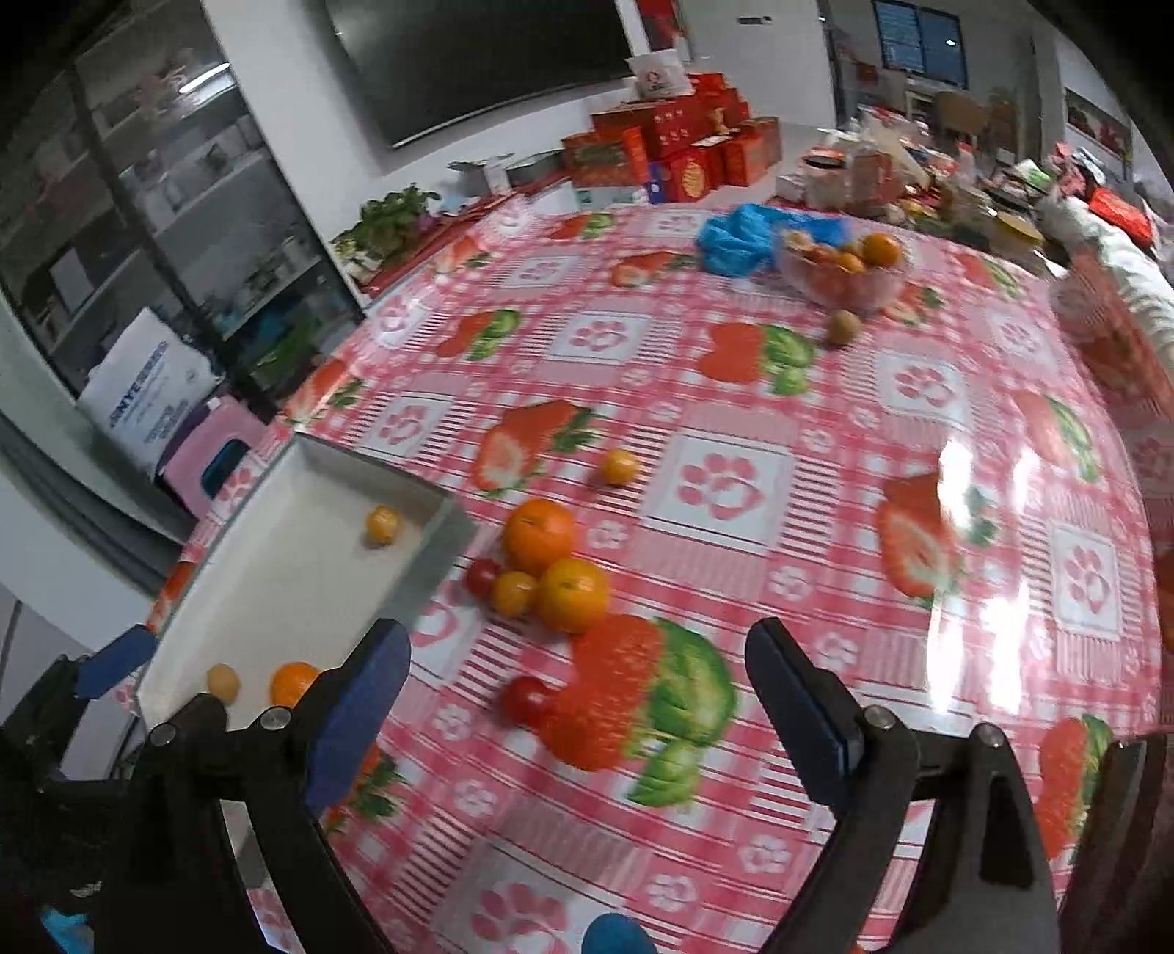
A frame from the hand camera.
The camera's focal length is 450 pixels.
- distance camera the tomato at (527,697)
1: 18.1 cm
2: 27.0 cm
- 1
- Across, is the small orange fruit at (572,591) bigger than 7.4 cm?
1: Yes
2: No
- 2
